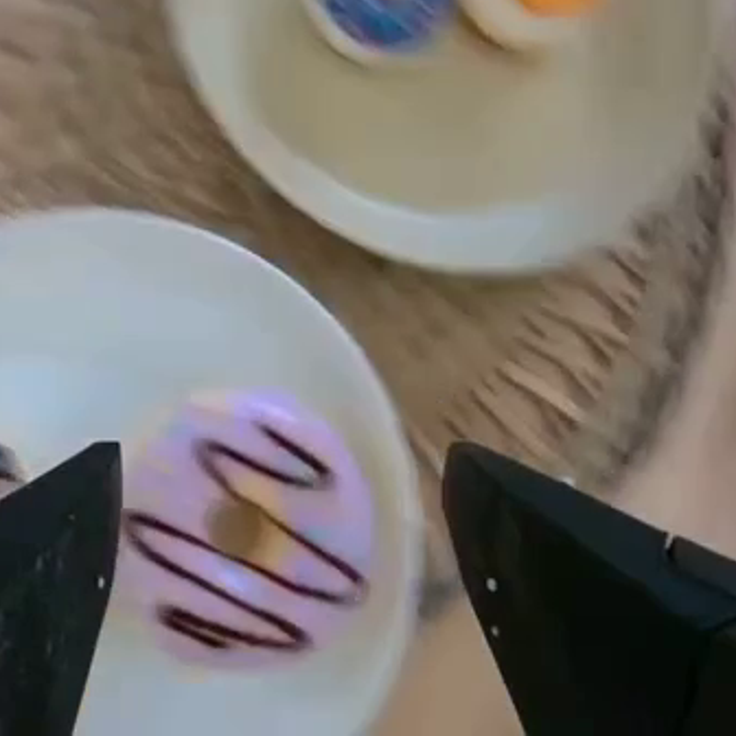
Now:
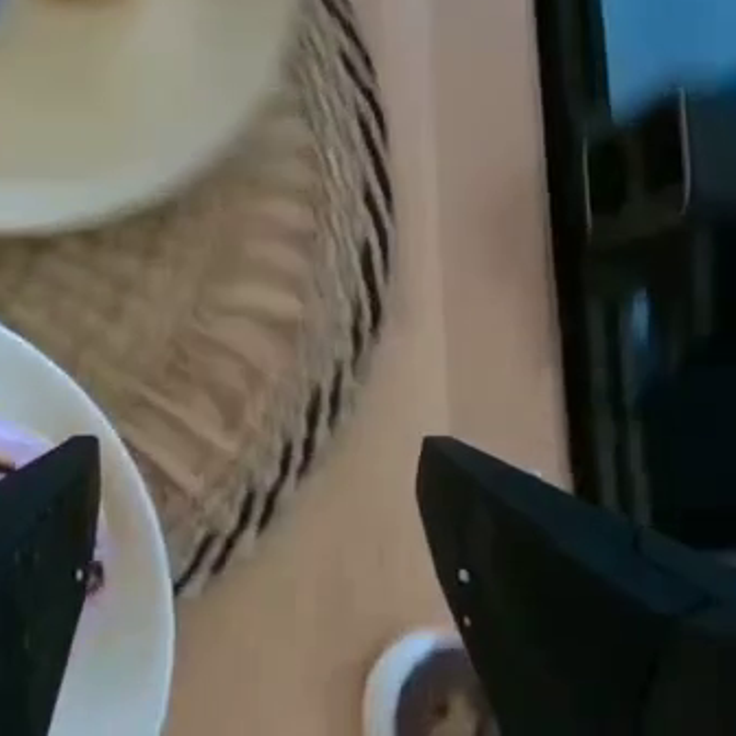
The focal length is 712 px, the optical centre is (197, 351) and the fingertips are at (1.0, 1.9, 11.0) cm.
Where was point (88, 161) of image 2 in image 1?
[453, 207]
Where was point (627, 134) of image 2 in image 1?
out of view
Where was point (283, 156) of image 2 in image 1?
[614, 265]
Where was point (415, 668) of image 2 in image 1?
out of view
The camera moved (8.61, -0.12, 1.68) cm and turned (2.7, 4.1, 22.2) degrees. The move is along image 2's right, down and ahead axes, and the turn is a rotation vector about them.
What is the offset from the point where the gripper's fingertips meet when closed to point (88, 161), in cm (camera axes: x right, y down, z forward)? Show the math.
In image 1: (453, 207)
Lens distortion: small
Corrected for the turn = (453, 207) rotated by (-2.7, -4.1, -22.2) degrees = (331, 170)
Disparity in x = 331 − 88 = 243 px
Pixels from centre = 331 − 197 = 134 px
Depth = (focal length × move right − pixels from centre × move ahead) ÷ disparity = (712 × 8.61 − 134 × 1.68) ÷ 243 = (6130.32 − 225.12) ÷ 243 = 5905.2 ÷ 243 = 24.3 cm
Right of the camera = (x − centre x) × depth ÷ focal length = (88 − 197) × 24.3 ÷ 712 = -3.7 cm
Down from the camera = (y − centre y) × depth ÷ focal length = (161 − 351) × 24.3 ÷ 712 = -6.5 cm
Offset = (right, down, depth) − fingertips = (-3.7, -6.5, 24.3) − (1.0, 1.9, 11.0) = (-4.7, -8.4, 13.3) cm
Between the fingers? no
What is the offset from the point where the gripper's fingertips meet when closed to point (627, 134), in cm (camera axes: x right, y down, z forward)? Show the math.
In image 1: out of view, so can't triangulate
Depth by eye ≈ 25.8 cm
Right of the camera ≈ 15.8 cm
Down from the camera ≈ -7.9 cm
Offset = (right, down, depth) − fingertips = (15.8, -7.9, 25.8) − (1.0, 1.9, 11.0) = (14.8, -9.8, 14.8) cm
Between the fingers? no
